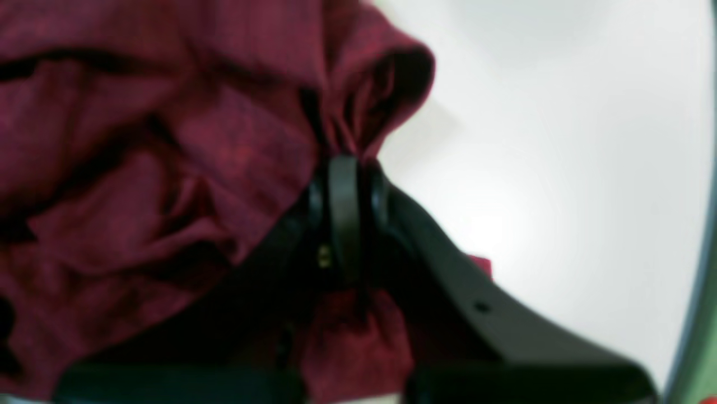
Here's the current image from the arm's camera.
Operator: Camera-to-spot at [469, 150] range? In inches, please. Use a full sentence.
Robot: The range from the camera to the spot at [469, 150] is 4.9 inches.
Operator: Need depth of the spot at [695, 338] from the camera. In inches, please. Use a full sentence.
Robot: The estimated depth of the spot at [695, 338] from the camera is 5.7 inches.
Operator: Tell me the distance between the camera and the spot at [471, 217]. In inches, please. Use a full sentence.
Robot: The distance from the camera to the spot at [471, 217] is 5.0 inches.
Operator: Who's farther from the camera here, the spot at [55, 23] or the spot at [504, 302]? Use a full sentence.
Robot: Comparing the spot at [504, 302] and the spot at [55, 23], the more distant object is the spot at [55, 23].
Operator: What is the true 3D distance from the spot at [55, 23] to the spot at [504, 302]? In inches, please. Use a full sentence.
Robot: Going straight from the spot at [55, 23] to the spot at [504, 302] covers 5.8 inches.
